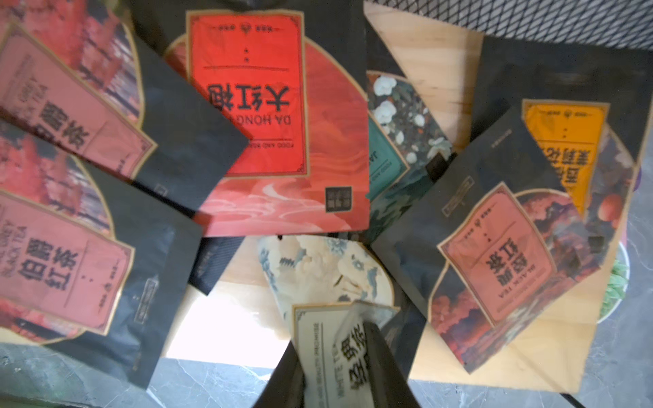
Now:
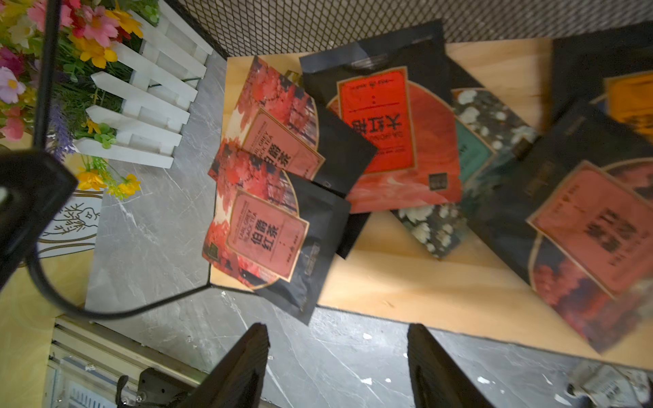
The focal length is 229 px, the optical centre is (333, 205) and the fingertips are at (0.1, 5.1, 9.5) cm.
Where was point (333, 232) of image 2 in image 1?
[177, 266]
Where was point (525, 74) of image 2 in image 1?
[451, 73]
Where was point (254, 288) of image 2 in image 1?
[46, 343]
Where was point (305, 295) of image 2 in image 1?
[139, 351]
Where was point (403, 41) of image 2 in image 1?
out of view
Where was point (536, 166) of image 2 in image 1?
[458, 181]
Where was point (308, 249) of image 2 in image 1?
[138, 287]
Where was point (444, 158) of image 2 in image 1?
[348, 166]
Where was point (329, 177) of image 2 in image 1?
[164, 178]
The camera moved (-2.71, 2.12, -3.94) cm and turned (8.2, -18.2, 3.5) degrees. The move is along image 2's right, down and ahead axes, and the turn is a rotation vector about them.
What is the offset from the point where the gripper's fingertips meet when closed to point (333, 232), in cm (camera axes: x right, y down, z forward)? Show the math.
Match in image 1: (177, 266)
Lens distortion: small
Without the rotation = (177, 266) rotated by (-8.2, 18.2, -3.5) degrees = (267, 298)
Parallax in x = 267 - 333 = -66 px
Pixels from centre = 267 - 333 = -66 px
Depth = (focal length * move right - pixels from centre * move ahead) / parallax = (229 * (-2.71) - (-66) * (-3.94)) / (-66) = (-620.59 - 260.04) / (-66) = -880.63 / (-66) = 13.3 cm
Right of the camera = (x - centre x) * depth / focal length = (333 - 333) * 13.3 / 229 = 0.0 cm
Down from the camera = (y - centre y) * depth / focal length = (232 - 205) * 13.3 / 229 = 1.6 cm
Offset = (right, down, depth) - fingertips = (0.0, 1.6, 13.3) - (0.1, 5.1, 9.5) = (-0.1, -3.5, 3.8) cm
Would the fingertips close on that exact spot? no
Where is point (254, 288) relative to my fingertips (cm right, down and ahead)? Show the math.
Match in image 1: (46, 343)
Lens distortion: small
Without the rotation = (46, 343) rotated by (-8.2, 18.2, -3.5) degrees = (175, 359)
Parallax in x = 175 - 254 = -79 px
Pixels from centre = 175 - 333 = -158 px
Depth = (focal length * move right - pixels from centre * move ahead) / parallax = (229 * (-2.71) - (-158) * (-3.94)) / (-79) = (-620.59 - 622.52) / (-79) = -1243.11 / (-79) = 15.7 cm
Right of the camera: about -5.4 cm
Down from the camera: about 5.4 cm
Offset = (right, down, depth) - fingertips = (-5.4, 5.4, 15.7) - (0.1, 5.1, 9.5) = (-5.5, 0.3, 6.2) cm
Would the fingertips close on that exact spot? no
